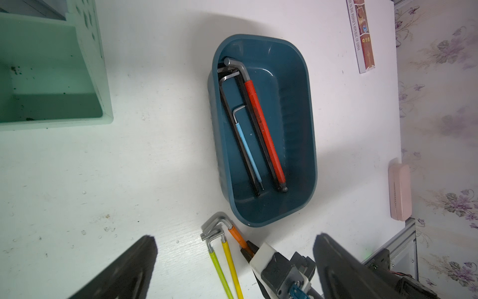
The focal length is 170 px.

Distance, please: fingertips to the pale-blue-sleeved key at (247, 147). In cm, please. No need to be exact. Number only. 20
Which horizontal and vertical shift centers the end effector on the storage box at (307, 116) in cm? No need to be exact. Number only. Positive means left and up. (-12, 0)
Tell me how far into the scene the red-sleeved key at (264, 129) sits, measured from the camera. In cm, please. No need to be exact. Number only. 29
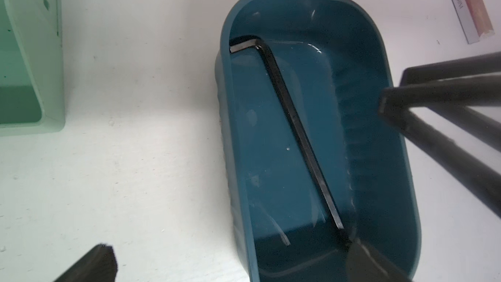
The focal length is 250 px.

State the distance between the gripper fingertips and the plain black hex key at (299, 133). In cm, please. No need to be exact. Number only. 18
